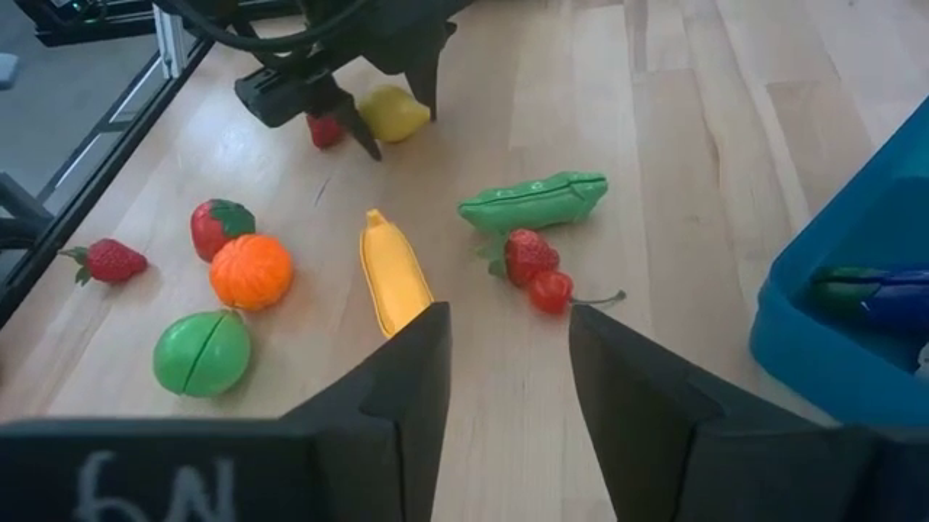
An arm moving in from the image's right side grabs the first object it reaches horizontally. Which is it, the green fruit at pixel [205, 345] or the green pea pod?
the green pea pod
If you walked around to the far side and faced the camera, would the green fruit at pixel [205, 345] be on your left or right relative to the yellow banana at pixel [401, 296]?
right
